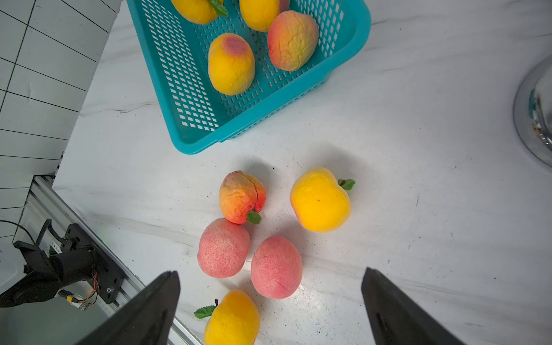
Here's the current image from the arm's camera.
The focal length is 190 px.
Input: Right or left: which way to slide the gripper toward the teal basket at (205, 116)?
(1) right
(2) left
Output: (2)
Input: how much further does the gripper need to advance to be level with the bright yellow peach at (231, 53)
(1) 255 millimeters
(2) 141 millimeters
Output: (1)
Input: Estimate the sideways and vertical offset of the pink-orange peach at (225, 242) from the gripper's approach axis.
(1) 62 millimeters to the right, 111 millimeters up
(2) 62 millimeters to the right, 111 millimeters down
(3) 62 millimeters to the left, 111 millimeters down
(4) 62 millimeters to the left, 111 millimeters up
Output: (3)
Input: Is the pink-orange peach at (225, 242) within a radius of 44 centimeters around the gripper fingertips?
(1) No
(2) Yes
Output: (2)
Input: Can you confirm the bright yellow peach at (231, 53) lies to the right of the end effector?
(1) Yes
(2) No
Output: (2)
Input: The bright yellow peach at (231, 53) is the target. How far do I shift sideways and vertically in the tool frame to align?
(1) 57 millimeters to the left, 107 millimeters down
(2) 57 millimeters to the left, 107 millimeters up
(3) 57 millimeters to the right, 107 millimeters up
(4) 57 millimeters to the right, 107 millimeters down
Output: (2)
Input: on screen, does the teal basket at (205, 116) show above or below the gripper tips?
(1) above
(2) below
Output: (1)
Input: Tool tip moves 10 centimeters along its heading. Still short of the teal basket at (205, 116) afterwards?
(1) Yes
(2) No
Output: (1)
